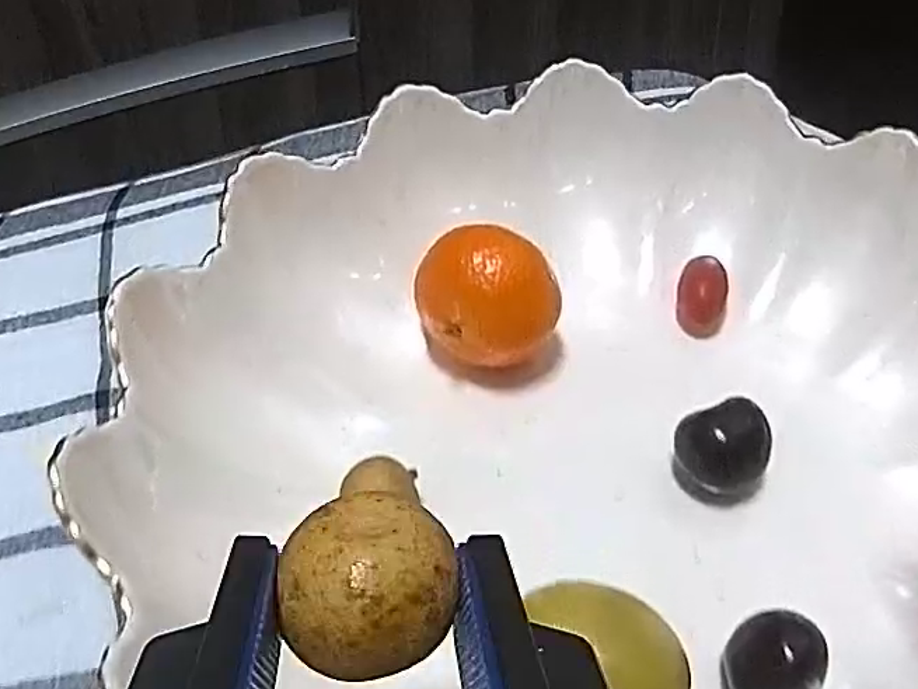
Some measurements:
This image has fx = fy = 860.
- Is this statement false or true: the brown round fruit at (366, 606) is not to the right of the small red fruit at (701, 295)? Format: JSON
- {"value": "true"}
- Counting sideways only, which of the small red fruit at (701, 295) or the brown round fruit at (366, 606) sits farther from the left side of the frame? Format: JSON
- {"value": "the small red fruit"}
